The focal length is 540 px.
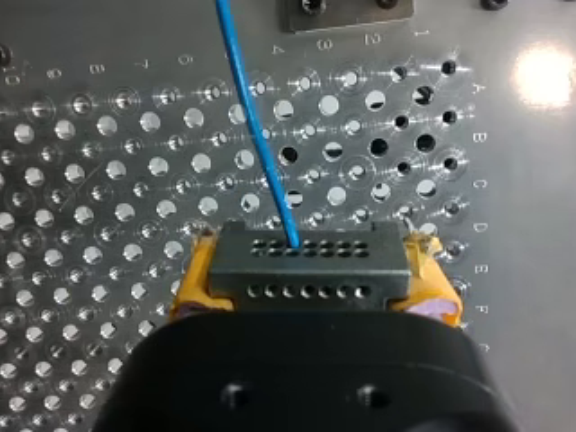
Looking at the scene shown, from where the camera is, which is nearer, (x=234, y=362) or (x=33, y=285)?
(x=234, y=362)

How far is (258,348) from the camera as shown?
0.081m

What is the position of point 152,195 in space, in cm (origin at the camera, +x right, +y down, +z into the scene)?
(-6.3, -1.0, 25.5)

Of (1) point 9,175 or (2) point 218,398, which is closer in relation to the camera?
(2) point 218,398

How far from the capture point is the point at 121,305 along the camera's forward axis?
0.272 metres

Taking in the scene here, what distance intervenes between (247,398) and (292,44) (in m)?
0.184

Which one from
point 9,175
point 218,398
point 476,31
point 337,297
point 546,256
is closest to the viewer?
point 218,398

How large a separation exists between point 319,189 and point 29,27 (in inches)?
5.69

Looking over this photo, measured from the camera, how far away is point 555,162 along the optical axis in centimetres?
22.9

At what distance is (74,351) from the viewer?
0.282 metres

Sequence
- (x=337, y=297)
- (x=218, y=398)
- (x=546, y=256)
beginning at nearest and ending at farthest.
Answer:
(x=218, y=398), (x=337, y=297), (x=546, y=256)

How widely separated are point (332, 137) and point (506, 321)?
0.391 ft

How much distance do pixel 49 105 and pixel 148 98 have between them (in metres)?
0.046

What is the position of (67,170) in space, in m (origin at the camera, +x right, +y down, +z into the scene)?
(-0.102, -0.021, 0.256)

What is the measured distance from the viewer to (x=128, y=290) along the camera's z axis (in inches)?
10.61

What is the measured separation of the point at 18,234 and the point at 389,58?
19.4 centimetres

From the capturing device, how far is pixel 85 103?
0.809ft

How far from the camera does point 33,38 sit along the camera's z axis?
0.242m

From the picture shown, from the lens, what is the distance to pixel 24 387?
292 mm

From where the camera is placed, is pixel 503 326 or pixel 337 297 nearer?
pixel 337 297

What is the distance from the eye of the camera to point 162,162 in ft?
0.819

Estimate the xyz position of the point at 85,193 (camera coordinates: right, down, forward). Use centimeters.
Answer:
(-9.5, -1.1, 25.8)

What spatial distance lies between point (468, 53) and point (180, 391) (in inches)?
7.70
